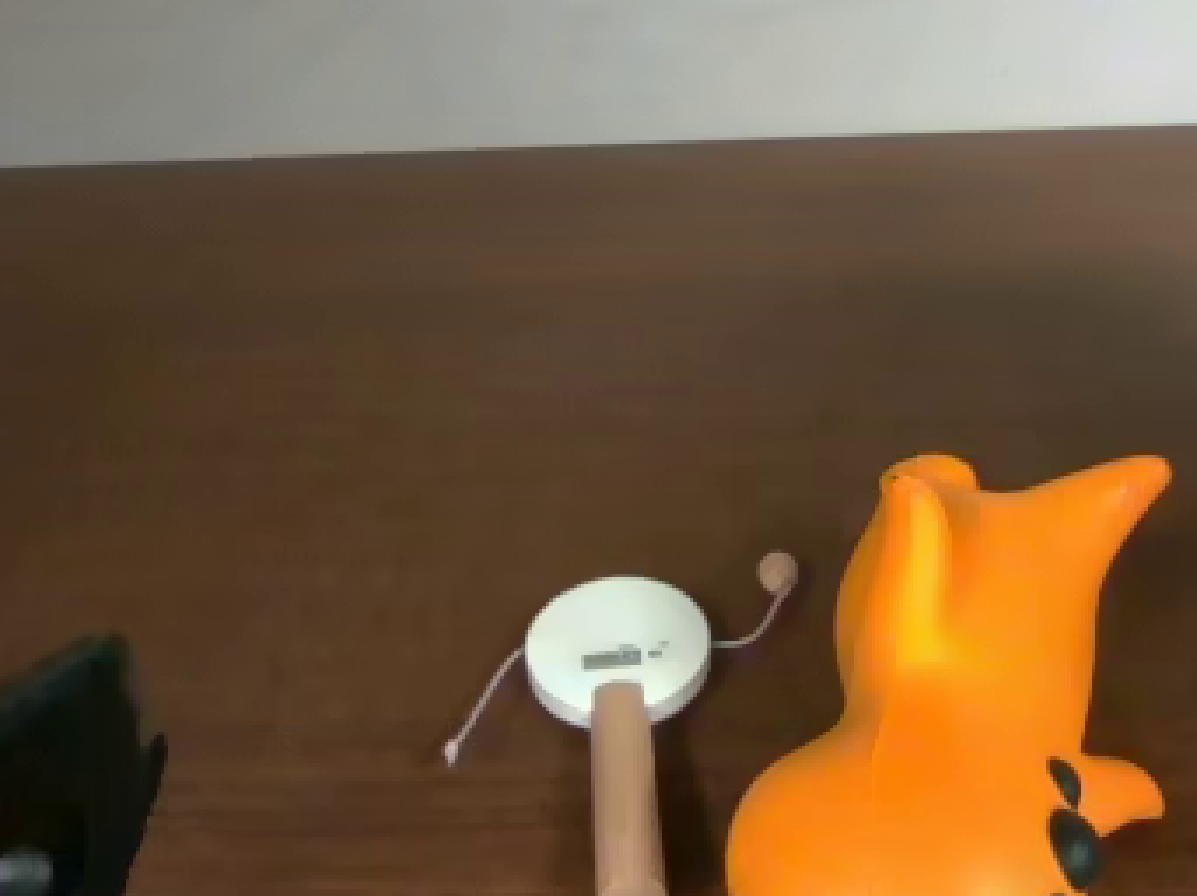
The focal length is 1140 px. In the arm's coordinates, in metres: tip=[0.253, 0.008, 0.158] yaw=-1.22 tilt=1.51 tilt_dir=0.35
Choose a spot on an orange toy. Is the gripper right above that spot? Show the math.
Orange toy: pixel (960, 670)
Spot straight below the gripper: below the image
Gap right in the image ≈ 0.049 m
Gap up in the image ≈ 0.097 m
Image right, in the arm's axes = (cos(yaw), sin(yaw)) = (cos(-1.22), sin(-1.22)) = (0.344, -0.939)
Image up, in the arm's axes = (-sin(yaw), cos(yaw)) = (0.939, 0.344)
Move = gap right × image right + gap up × image up = 0.049 × (0.344, -0.939) + 0.097 × (0.939, 0.344) = (0.108, -0.013) m
Goal = tip + move = (0.253, 0.008) + (0.108, -0.013) = (0.361, -0.005) m
Length of the move = √(0.108² + (-0.013)²) = 0.109 m
Lined up (within 0.02 m)? 0.109 ≥ 0.02, so no
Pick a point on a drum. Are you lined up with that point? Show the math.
Drum: pixel (614, 670)
Spot straight below the gripper: below the image
Gap right in the image ≈ -0.029 m
Gap up in the image ≈ 0.144 m
Image right, in the arm's axes = (cos(yaw), sin(yaw)) = (cos(-1.22), sin(-1.22)) = (0.344, -0.939)
Image up, in the arm's axes = (-sin(yaw), cos(yaw)) = (0.939, 0.344)
Move = gap right × image right + gap up × image up = -0.029 × (0.344, -0.939) + 0.144 × (0.939, 0.344) = (0.125, 0.077) m
Goal = tip + move = (0.253, 0.008) + (0.125, 0.077) = (0.378, 0.085) m
Length of the move = √(0.125² + 0.077²) = 0.147 m
Lined up (within 0.02 m)? 0.147 ≥ 0.02, so no
